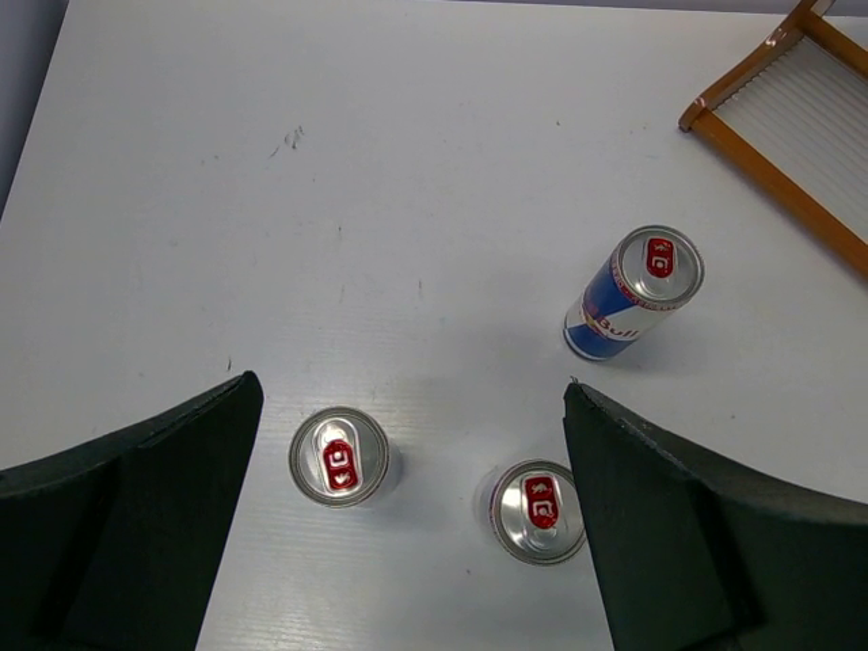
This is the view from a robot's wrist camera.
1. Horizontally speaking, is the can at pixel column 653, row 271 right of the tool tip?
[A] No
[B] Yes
[B]
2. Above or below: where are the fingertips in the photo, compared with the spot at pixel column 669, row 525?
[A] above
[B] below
[A]
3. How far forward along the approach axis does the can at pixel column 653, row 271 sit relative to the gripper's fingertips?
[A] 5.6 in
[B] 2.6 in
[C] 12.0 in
[A]
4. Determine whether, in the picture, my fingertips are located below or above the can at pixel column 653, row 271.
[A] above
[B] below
[B]
